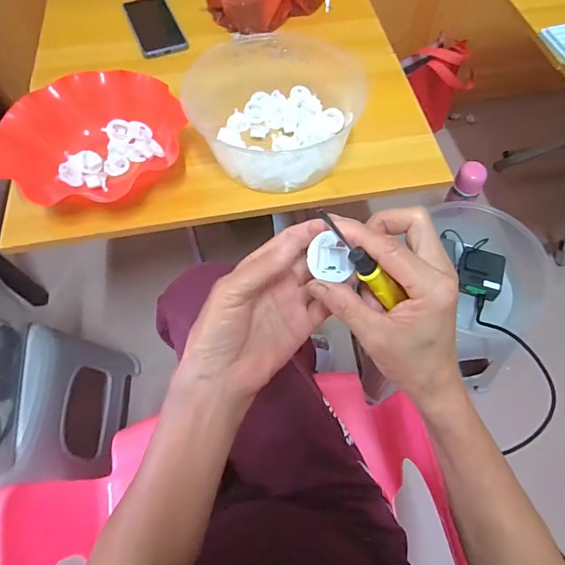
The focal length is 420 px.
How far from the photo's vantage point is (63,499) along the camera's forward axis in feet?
1.638

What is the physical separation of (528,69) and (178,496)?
1.395 m

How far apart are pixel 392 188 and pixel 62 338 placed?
2.040ft

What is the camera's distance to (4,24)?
0.914 meters

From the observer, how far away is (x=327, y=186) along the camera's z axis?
55.9cm

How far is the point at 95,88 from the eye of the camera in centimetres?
60.1

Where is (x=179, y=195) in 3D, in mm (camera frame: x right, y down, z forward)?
(-135, -121, 581)

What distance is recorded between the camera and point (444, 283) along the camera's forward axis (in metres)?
0.233

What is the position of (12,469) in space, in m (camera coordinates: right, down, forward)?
(-0.367, 0.256, 0.647)

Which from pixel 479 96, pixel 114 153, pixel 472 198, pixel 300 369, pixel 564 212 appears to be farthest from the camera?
pixel 479 96

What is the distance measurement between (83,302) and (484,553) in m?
1.000

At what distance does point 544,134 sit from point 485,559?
51.10 inches

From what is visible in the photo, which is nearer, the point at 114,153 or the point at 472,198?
the point at 114,153

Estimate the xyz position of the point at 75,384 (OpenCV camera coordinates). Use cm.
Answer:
(-33.3, 16.4, 74.7)

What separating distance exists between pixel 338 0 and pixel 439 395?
0.803 meters

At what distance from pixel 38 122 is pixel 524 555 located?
70.0cm

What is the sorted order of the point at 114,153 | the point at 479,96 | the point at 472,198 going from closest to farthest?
the point at 114,153
the point at 472,198
the point at 479,96

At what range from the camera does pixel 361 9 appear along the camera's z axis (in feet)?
2.481

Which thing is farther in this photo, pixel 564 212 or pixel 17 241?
pixel 564 212

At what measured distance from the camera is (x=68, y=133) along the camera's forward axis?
0.603m

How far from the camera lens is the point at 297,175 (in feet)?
1.827

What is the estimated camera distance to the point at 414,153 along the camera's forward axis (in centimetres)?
59.4
